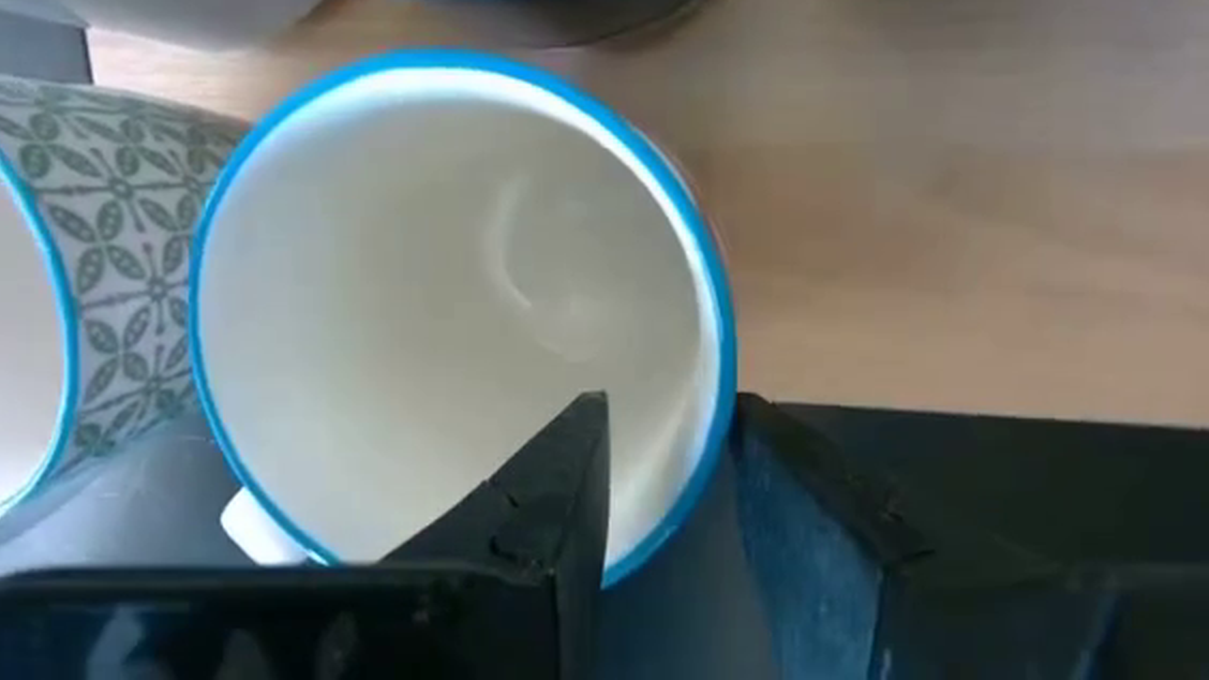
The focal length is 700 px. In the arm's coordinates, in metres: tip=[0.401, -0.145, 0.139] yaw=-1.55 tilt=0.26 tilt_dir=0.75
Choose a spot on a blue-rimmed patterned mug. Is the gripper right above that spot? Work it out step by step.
Blue-rimmed patterned mug: pixel (22, 337)
Spot straight below the gripper: (670, 420)
Gap right in the picture: about -0.139 m
Gap up in the picture: about 0.005 m
Picture right, in the arm's axes = (cos(yaw), sin(yaw)) = (cos(-1.55), sin(-1.55)) = (0.021, -1.000)
Picture up, in the arm's axes = (-sin(yaw), cos(yaw)) = (1.000, 0.021)
Move = gap right * picture right + gap up * picture up = -0.139 * (0.021, -1.000) + 0.005 * (1.000, 0.021) = (0.002, 0.139) m
New position = tip + move = (0.401, -0.145) + (0.002, 0.139) = (0.403, -0.006) m
Distance to move = sqrt(0.002^2 + 0.139^2) = 0.139 m
Lined up (within 0.02 m)? 0.139 >= 0.02, so no
